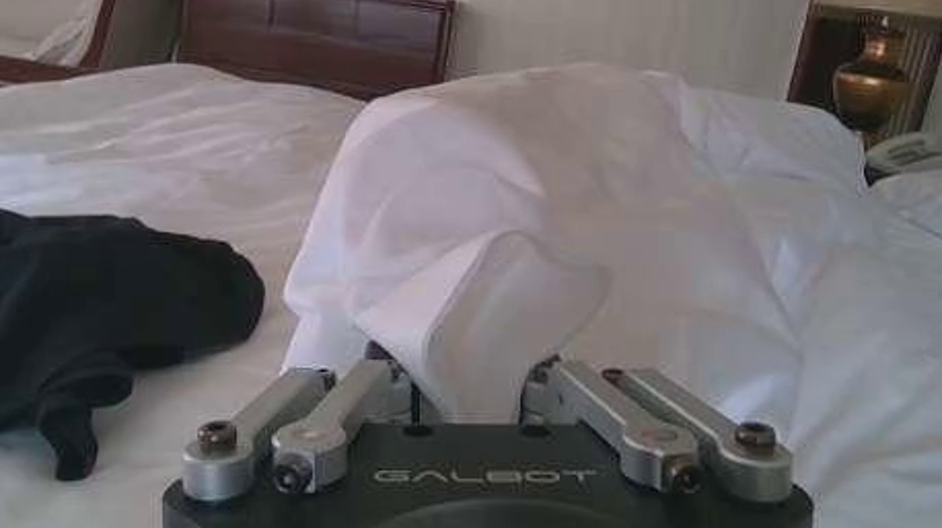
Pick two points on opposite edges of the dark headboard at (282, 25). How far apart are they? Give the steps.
Physical size ~ 113.1 cm
Endpoints: (183, 9), (447, 54)
Apparent size = sqrt((447 - 183)**2 + (54 - 9)**2) = 268 px
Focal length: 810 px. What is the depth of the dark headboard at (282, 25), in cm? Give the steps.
Distance from the camera = focal length * physical size / apparent size = 810 * 113.1 / 268 = 341.8 cm
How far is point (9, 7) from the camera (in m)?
3.855
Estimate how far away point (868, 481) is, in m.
0.431
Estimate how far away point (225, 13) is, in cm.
338.8
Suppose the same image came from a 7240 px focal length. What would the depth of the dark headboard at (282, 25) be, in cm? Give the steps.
Distance from the camera = focal length * physical size / apparent size = 7240 * 113.1 / 268 = 3055.4 cm
